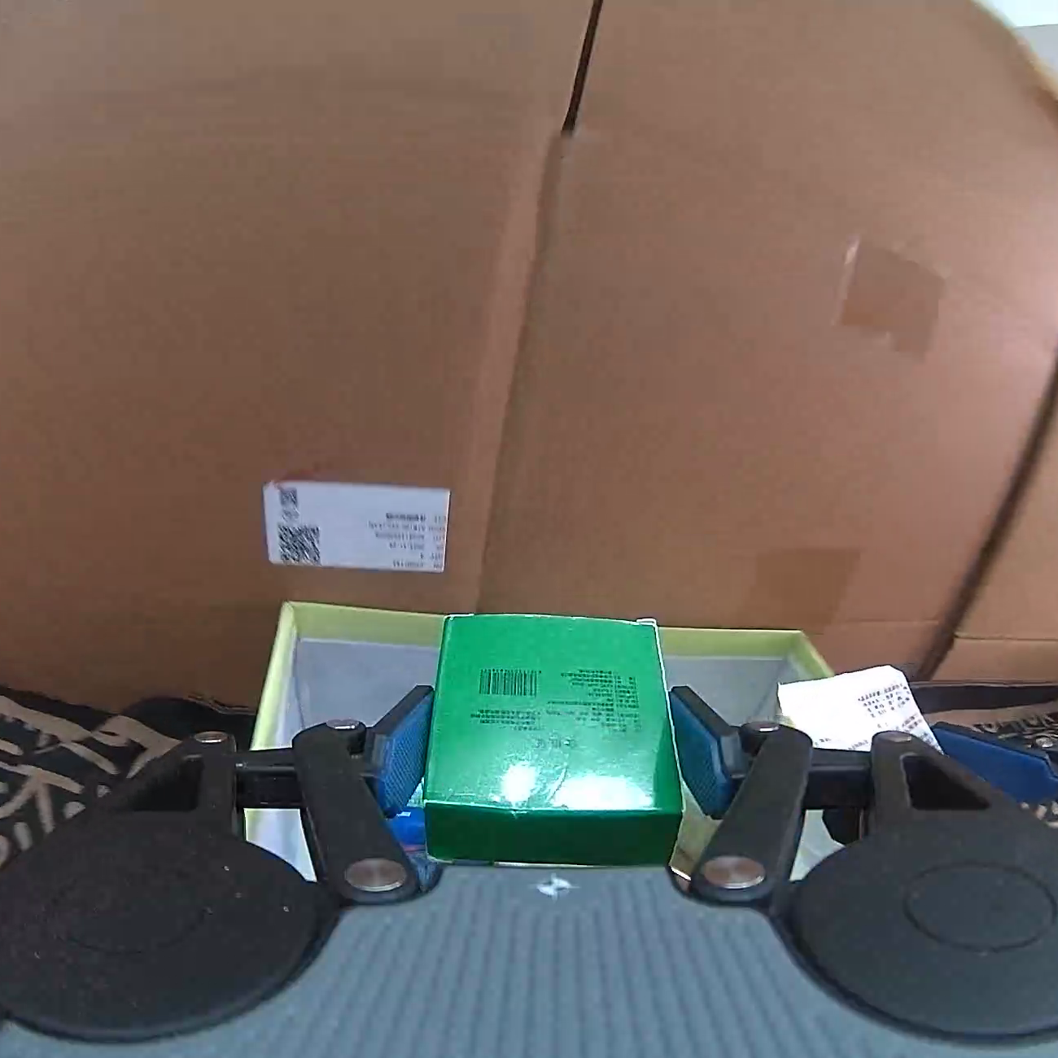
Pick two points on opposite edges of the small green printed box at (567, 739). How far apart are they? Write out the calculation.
Physical span ≈ 5.3 cm
Opposite edges: (430, 736), (673, 743)
Span in pixels = sqrt((673 - 430)^2 + (743 - 736)^2) = 243 px
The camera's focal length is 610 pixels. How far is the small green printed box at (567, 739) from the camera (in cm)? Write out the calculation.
Depth = focal length * physical span / span in pixels = 610 * 5.3 / 243 = 13.3 cm
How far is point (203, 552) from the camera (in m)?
0.241
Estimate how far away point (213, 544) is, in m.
0.241
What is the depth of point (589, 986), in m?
0.045
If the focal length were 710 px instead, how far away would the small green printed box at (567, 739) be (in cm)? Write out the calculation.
Depth = focal length * physical span / span in pixels = 710 * 5.3 / 243 = 15.5 cm
